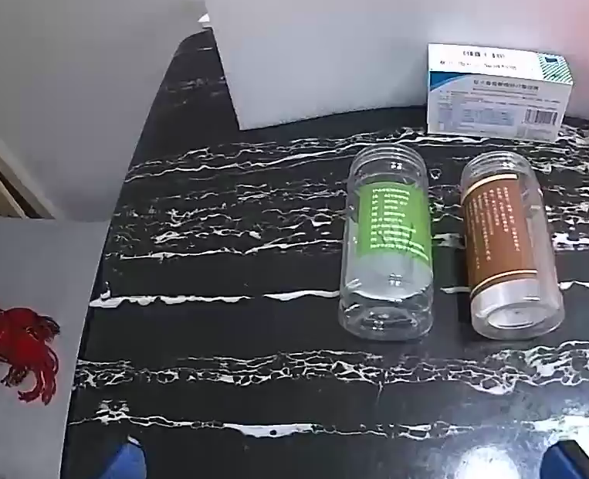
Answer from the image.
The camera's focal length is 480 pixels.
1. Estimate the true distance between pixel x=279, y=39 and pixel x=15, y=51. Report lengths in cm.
51.6 cm
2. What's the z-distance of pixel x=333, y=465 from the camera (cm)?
27.3 cm
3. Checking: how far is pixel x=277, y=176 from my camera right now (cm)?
41.7 cm
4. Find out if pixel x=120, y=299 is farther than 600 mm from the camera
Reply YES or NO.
NO
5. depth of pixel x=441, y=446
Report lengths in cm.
26.6 cm
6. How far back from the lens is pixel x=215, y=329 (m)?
0.344 m
